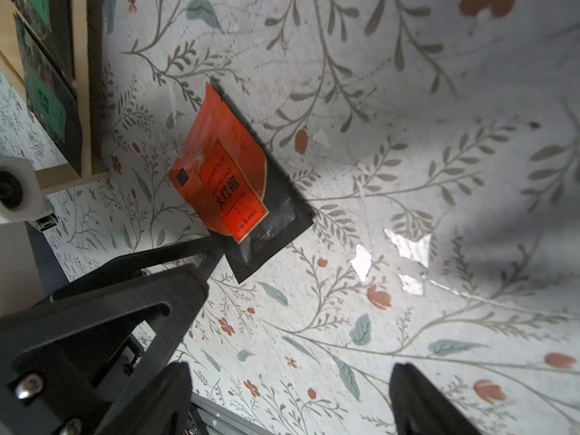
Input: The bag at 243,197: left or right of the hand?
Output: Left.
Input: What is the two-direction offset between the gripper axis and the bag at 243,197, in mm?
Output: 31 mm left / 25 mm up.
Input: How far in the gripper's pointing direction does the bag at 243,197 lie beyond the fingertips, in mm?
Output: 89 mm.
